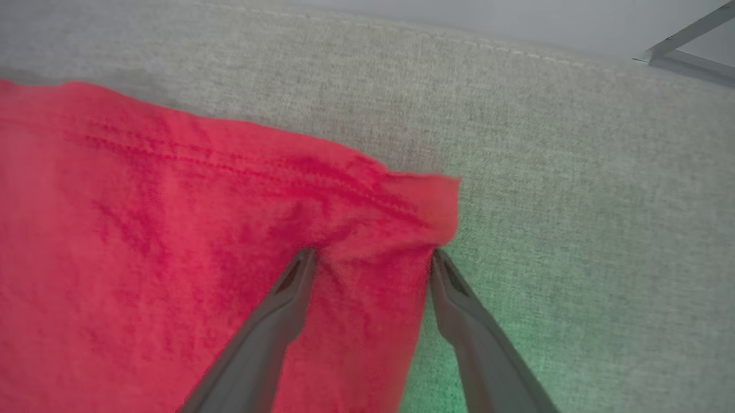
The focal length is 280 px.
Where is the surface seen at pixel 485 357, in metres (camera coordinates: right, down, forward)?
(0.028, 0.036, 0.066)

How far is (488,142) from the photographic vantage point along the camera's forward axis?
125mm

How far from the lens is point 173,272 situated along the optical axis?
11.7 centimetres

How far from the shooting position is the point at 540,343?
118 mm

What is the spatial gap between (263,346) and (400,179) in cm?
7.0

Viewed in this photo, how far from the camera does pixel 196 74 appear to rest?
13.0 cm

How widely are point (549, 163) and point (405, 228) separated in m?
0.072

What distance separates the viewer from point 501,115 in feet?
0.406

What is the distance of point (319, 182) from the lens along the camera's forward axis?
10.7 centimetres

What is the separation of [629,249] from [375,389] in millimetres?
124

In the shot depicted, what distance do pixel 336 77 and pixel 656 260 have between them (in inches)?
6.45

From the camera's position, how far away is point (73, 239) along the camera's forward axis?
0.109m

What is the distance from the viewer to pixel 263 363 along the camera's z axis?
0.215 ft

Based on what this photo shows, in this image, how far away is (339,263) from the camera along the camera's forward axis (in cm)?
11.5

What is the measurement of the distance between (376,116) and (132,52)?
0.400ft

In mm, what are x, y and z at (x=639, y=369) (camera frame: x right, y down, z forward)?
(118, 71, 116)

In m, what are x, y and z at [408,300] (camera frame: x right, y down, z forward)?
(0.016, 0.036, 0.107)

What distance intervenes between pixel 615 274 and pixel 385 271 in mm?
102
